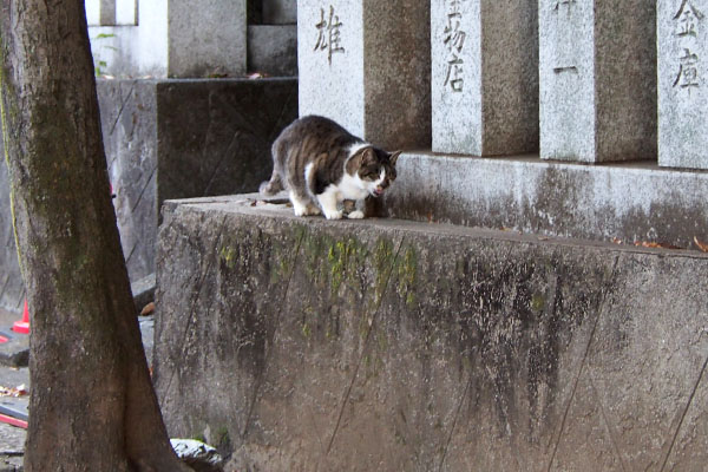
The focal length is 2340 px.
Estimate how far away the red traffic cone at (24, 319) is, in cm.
2084.4
